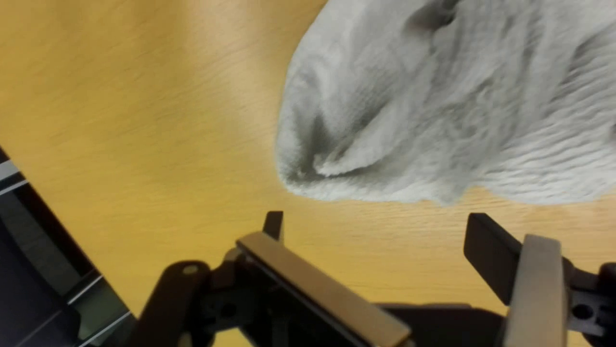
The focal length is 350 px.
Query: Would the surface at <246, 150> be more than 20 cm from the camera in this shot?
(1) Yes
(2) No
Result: 1
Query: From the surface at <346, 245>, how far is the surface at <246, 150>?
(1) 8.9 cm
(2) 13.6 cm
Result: 2
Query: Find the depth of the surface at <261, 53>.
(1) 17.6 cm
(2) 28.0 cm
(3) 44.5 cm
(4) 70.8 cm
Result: 2
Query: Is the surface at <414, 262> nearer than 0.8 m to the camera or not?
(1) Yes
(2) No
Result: 1
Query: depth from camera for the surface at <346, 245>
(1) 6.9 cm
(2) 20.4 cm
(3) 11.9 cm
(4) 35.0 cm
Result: 4
